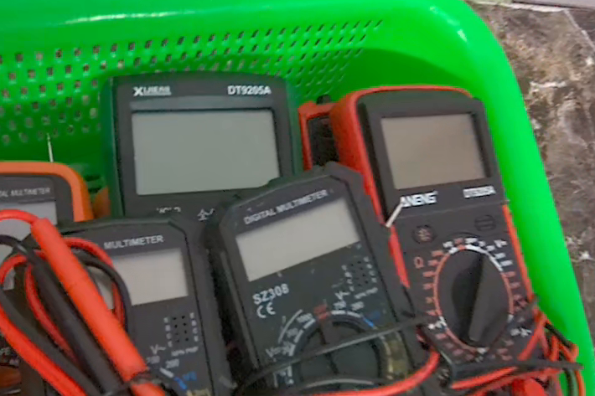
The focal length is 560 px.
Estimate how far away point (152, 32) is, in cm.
23.0
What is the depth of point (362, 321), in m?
0.205
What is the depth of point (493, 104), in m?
0.305
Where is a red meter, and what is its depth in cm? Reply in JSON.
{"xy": [403, 133], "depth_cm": 27.5}
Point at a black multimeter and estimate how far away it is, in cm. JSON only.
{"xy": [202, 130], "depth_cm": 24.5}
